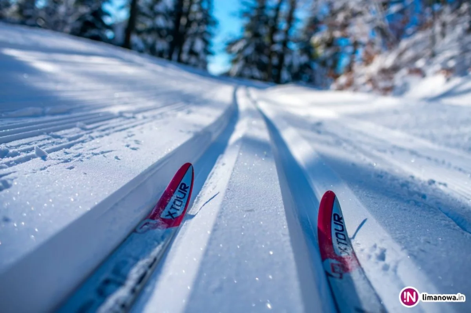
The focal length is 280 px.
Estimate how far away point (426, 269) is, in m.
0.341
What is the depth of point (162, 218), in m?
0.406
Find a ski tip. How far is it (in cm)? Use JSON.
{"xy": [171, 202], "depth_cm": 43.8}
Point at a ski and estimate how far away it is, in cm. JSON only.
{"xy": [135, 253], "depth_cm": 34.7}
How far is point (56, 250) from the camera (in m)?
0.299
